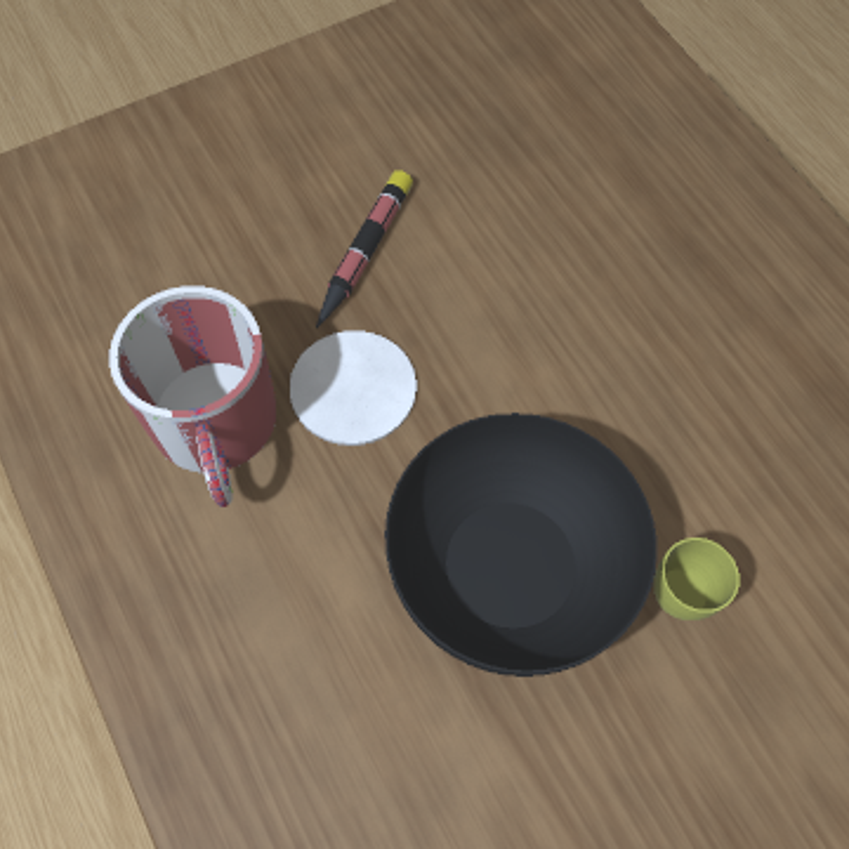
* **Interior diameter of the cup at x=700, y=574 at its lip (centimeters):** 4.3
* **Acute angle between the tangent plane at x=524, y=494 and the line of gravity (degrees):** 58
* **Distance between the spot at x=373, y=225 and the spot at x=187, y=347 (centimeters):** 17.0
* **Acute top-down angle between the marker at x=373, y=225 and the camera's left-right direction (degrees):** 66
